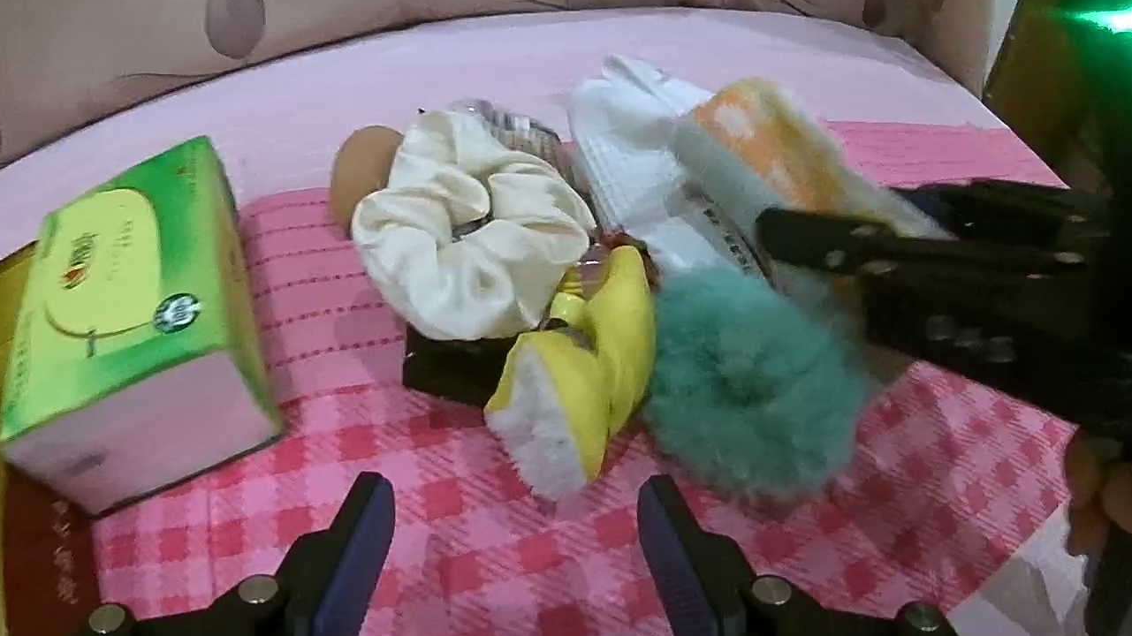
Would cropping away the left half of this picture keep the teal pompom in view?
yes
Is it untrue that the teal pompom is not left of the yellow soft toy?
no
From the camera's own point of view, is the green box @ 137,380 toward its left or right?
left
